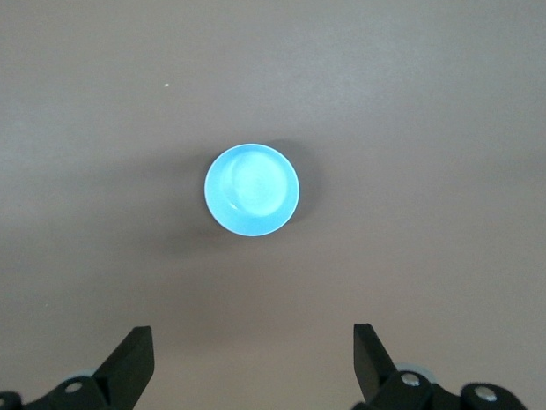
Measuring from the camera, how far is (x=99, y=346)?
0.54m

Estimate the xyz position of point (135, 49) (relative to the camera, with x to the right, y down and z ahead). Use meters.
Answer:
(-0.177, -0.199, 0.436)

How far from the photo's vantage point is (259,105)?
1.483 feet

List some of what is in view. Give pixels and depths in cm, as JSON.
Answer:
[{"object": "blue bowl", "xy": [251, 190], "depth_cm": 47.8}]

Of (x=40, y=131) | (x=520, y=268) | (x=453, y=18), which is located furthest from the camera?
(x=520, y=268)

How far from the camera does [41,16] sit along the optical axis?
0.43m

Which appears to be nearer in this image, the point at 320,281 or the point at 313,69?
the point at 313,69

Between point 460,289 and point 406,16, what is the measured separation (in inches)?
15.60

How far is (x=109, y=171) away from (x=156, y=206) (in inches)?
3.13

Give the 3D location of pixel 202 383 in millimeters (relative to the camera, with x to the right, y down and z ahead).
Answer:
(-115, 295, 558)

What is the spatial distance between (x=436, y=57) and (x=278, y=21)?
208mm

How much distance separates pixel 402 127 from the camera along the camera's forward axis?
457 millimetres

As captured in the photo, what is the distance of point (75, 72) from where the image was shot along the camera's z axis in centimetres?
44.3

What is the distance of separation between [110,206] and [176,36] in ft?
0.82

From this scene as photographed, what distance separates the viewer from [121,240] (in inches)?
19.67

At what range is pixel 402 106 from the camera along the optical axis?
45.1 cm

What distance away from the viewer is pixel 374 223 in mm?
491

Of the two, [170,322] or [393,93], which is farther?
[170,322]
